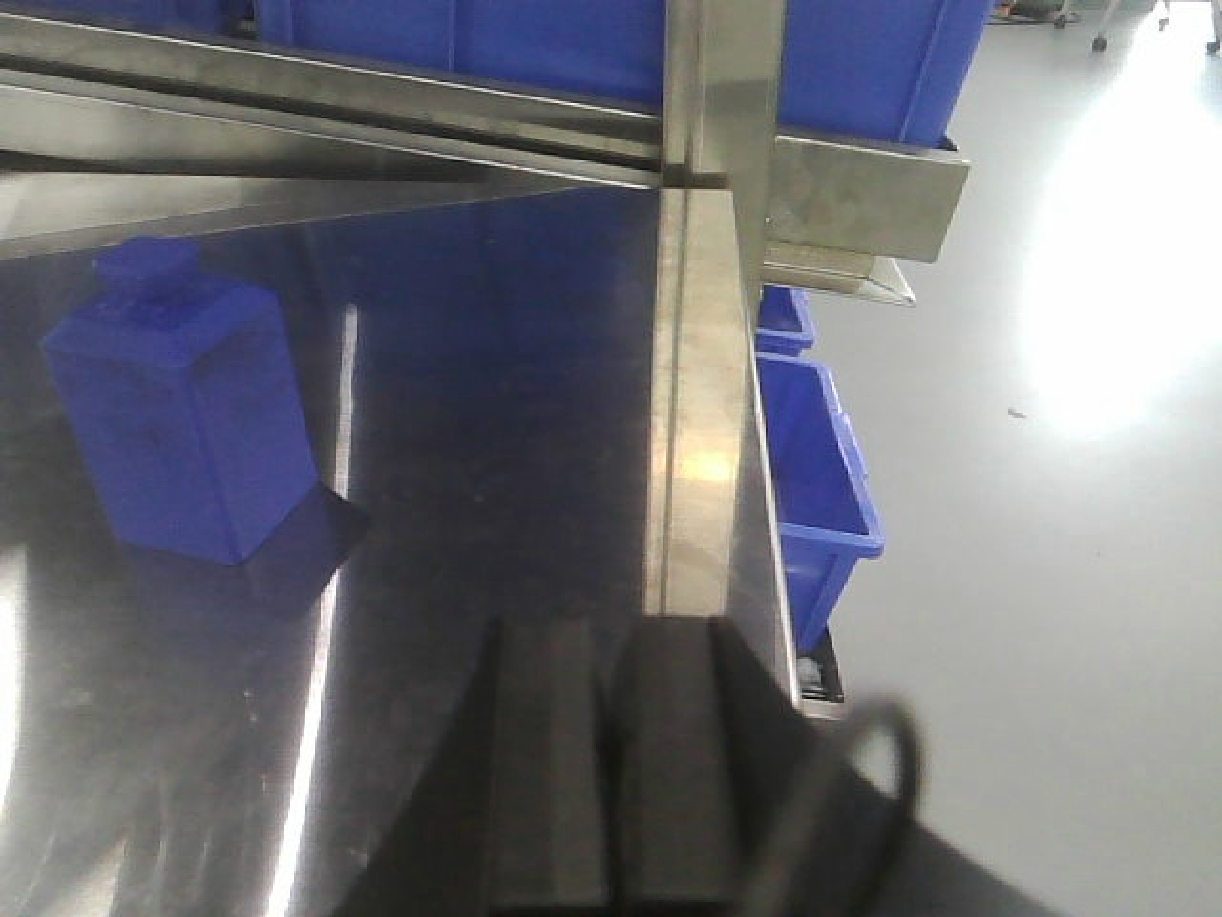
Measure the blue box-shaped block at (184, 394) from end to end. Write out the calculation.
Real size: about 9.5 cm
Opposite edges: (130, 241), (242, 560)
Size in the image = sqrt((242 - 130)^2 + (560 - 241)^2) = 338 px
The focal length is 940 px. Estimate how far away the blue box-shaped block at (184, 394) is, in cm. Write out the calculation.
Distance from the camera = focal length * real size / size in the image = 940 * 9.5 / 338 = 26.4 cm
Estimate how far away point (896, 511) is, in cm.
180.3
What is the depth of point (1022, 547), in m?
1.734
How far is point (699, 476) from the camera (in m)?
0.323
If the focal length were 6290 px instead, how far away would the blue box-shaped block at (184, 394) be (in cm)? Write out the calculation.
Distance from the camera = focal length * real size / size in the image = 6290 * 9.5 / 338 = 176.8 cm
